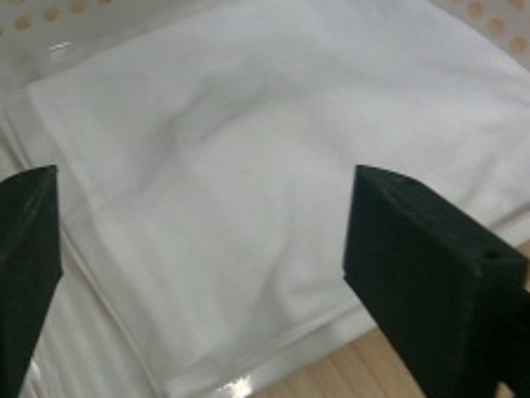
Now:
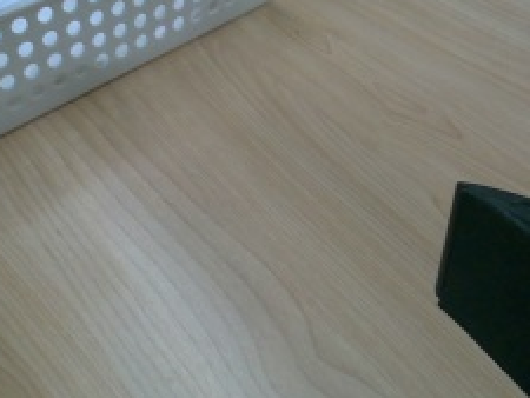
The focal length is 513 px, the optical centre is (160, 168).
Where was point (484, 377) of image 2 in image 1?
out of view
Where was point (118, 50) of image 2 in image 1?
hidden
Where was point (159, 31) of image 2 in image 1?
hidden
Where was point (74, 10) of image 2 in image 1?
hidden
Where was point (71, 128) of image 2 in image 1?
out of view
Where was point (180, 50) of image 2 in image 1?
hidden
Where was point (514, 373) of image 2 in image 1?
on the gripper
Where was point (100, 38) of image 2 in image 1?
hidden
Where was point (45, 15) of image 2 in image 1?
hidden
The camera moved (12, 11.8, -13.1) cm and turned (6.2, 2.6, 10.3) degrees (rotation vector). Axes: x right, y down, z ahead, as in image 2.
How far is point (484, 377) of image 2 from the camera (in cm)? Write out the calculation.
Match in image 1: out of view, so can't triangulate
Depth by eye ≈ 21.1 cm
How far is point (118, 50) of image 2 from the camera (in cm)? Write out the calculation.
Match in image 1: hidden, so can't triangulate
Depth by eye ≈ 32.1 cm
